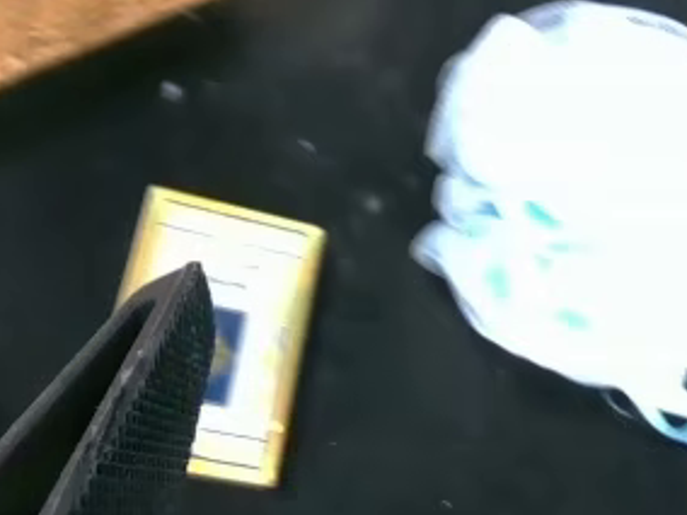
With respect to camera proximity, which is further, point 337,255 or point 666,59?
point 337,255

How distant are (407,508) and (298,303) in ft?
0.29

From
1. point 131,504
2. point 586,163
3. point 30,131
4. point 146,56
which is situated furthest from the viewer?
point 146,56

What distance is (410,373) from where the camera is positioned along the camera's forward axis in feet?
1.01

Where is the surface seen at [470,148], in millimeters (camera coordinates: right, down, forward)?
(44, -37, 265)

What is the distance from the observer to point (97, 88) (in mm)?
320

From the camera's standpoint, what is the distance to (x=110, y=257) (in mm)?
299

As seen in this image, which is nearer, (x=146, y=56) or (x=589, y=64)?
(x=589, y=64)

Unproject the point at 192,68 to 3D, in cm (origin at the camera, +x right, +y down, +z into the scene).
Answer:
(-6.0, -7.6, 33.1)

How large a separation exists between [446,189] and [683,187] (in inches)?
3.33

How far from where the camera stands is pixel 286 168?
326 millimetres

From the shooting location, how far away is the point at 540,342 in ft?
0.88

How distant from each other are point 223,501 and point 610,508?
15.4cm

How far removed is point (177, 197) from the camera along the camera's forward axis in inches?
11.55

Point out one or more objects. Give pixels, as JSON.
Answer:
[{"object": "box", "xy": [223, 339]}]

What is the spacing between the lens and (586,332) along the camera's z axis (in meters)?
0.26

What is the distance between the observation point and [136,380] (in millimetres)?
97

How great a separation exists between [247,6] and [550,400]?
8.29 inches
